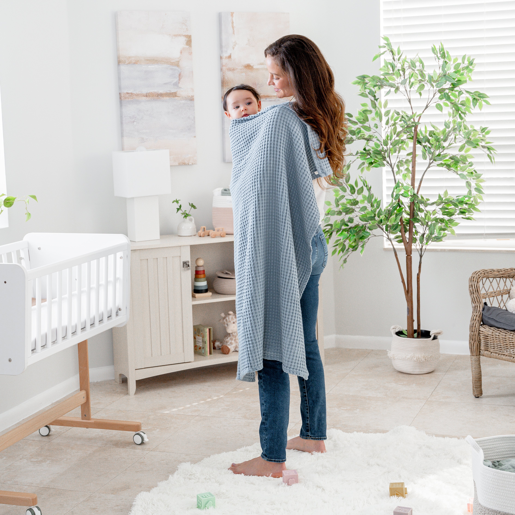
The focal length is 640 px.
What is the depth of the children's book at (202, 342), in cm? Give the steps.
Endpoints: (202, 325), (203, 355)
True size ≈ 16.3 cm
Size in pixels = √((203 − 202)² + (355 − 325)²) = 30 px
Distance from the camera = focal length × true size ÷ size in pixels = 640 × 16.3 ÷ 30 = 347.7 cm
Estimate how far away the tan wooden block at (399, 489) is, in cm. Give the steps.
Endpoints: (389, 490), (407, 490)
True size ≈ 5.6 cm
Size in pixels = 407 − 389 = 18 px
Distance from the camera = focal length × true size ÷ size in pixels = 640 × 5.6 ÷ 18 = 199.1 cm
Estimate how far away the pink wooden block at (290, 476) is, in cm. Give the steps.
Endpoints: (282, 477), (298, 477)
True size ≈ 5.2 cm
Size in pixels = 298 − 282 = 16 px
Distance from the camera = focal length × true size ÷ size in pixels = 640 × 5.2 ÷ 16 = 208.0 cm
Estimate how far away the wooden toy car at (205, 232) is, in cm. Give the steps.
Endpoints: (198, 230), (212, 230)
True size ≈ 6.8 cm
Size in pixels = 212 − 198 = 14 px
Distance from the camera = focal length × true size ÷ size in pixels = 640 × 6.8 ÷ 14 = 310.9 cm
